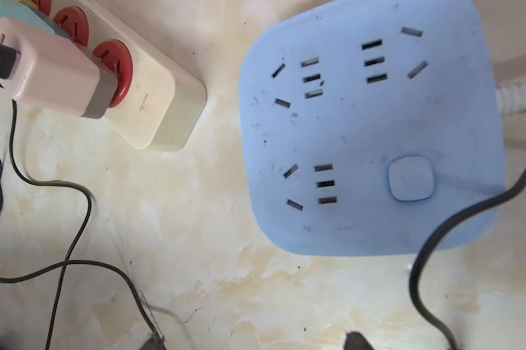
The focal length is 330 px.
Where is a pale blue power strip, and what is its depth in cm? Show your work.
Pixel: (371, 114)
Endpoints: (243, 138), (496, 104)
Apparent span = √((496 − 243)² + (138 − 104)²) = 255 px
Actual span ≈ 9.7 cm
Depth = focal length × actual span ÷ apparent span = 330 × 9.7 ÷ 255 = 12.6 cm
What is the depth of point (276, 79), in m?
0.14
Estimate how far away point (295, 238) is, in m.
0.14
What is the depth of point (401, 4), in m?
0.12
